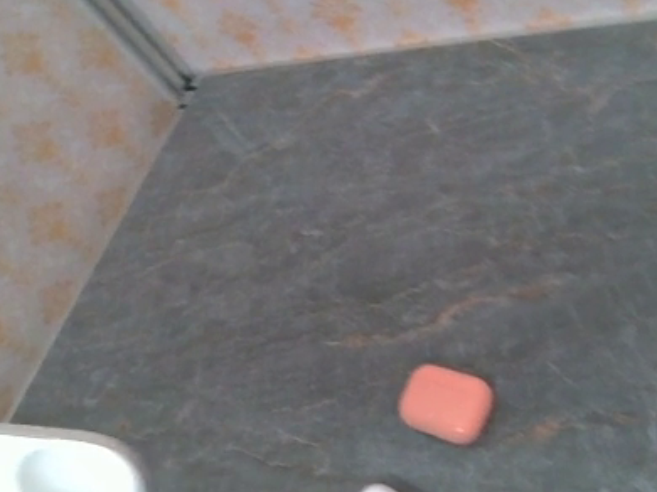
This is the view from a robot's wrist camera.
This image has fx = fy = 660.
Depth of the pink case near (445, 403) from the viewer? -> 42.1 centimetres.
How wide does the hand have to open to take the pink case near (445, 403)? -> Just about 5.9 centimetres.
